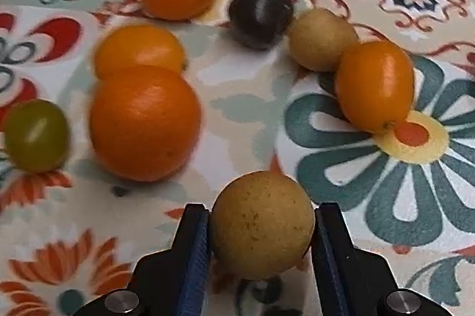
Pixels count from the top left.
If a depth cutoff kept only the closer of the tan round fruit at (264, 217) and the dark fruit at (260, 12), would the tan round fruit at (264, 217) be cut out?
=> No.
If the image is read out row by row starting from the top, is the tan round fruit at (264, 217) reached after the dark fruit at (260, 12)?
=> Yes.
